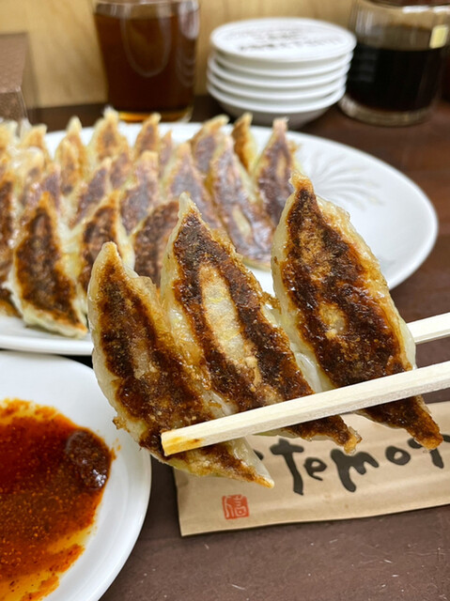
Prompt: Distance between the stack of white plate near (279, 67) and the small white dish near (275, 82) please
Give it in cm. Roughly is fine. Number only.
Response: 1

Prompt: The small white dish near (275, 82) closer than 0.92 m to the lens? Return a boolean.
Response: True

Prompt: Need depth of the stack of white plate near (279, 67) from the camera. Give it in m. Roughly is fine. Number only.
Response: 0.57

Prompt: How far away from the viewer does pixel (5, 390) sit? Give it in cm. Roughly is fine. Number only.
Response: 40

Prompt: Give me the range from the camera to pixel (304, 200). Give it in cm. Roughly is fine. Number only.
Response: 35

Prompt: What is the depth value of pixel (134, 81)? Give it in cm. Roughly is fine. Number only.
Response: 59

